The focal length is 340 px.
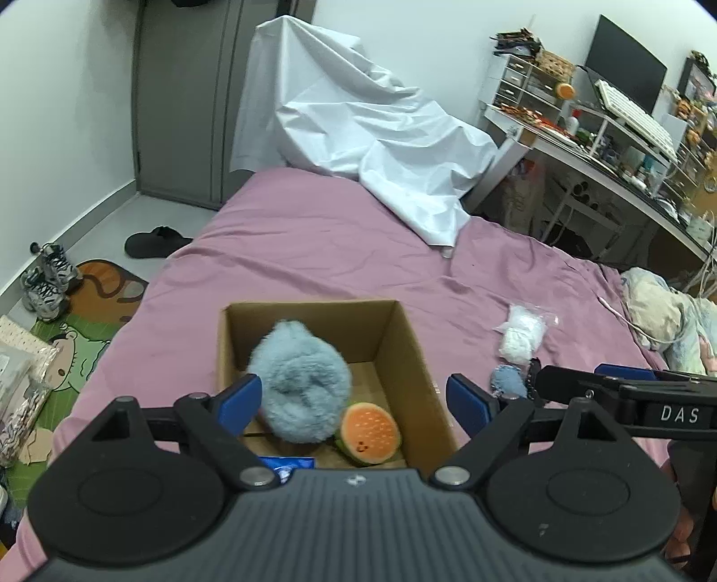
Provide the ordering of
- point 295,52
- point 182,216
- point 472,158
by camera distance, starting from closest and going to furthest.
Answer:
point 295,52 < point 472,158 < point 182,216

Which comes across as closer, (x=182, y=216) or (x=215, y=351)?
(x=215, y=351)

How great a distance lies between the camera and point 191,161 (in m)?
1.237

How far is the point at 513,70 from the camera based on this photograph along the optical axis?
2.388ft

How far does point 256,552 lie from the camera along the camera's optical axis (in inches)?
1.51

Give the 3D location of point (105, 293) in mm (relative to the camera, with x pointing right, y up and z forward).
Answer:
(-836, 18, 886)

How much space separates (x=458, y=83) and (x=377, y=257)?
0.816 metres

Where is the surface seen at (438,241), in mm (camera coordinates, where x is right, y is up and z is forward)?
(143, 99, 558)

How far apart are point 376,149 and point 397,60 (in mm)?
474

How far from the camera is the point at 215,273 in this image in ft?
1.354

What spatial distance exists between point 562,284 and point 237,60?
49.37 inches

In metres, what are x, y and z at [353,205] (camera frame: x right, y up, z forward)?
(-0.005, 0.175, 0.609)

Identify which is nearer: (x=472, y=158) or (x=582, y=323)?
(x=582, y=323)

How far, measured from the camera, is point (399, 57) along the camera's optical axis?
2.884 feet

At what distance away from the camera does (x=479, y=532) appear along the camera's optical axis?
0.042 metres

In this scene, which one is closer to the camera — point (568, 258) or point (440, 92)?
point (568, 258)

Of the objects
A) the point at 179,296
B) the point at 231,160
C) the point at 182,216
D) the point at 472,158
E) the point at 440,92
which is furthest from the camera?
the point at 182,216

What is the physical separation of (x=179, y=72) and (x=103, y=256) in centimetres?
79.5

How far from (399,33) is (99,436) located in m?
1.197

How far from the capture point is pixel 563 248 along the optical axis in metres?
1.039

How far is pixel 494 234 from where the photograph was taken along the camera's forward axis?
0.638 meters

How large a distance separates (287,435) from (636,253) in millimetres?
1618

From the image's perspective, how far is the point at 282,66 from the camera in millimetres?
594
